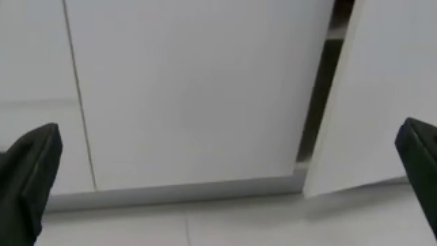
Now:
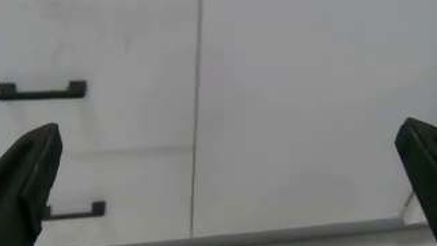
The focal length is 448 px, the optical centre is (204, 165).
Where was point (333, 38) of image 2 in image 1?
[186, 0]
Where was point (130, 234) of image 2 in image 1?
hidden
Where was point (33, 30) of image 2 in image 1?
out of view
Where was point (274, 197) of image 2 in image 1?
[165, 154]
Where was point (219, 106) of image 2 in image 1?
[93, 63]
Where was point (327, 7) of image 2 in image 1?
out of view
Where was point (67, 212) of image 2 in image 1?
out of view
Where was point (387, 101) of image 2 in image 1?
[252, 61]
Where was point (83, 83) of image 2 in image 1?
out of view
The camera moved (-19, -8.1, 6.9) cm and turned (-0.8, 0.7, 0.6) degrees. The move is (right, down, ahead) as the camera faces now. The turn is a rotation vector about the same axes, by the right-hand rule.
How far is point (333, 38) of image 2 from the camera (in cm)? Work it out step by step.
Match in image 1: (186, 0)
Lens distortion: small
With the camera's turn undone = (186, 0) rotated by (0.8, -0.7, -0.6) degrees = (179, -7)
Shift in x = 179 − 333 = -154 px
Pixels from centre = 179 − 204 = -25 px
Depth = (focal length × move right − pixels from centre × move ahead) / shift = (448 × (-19) − (-25) × 6.9) / (-154) = (-8512 − (-172.5)) / (-154) = -8339.5 / (-154) = 54.2 cm
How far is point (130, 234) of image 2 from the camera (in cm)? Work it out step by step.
Match in image 1: hidden, so can't triangulate
Depth by eye ≈ 71.9 cm
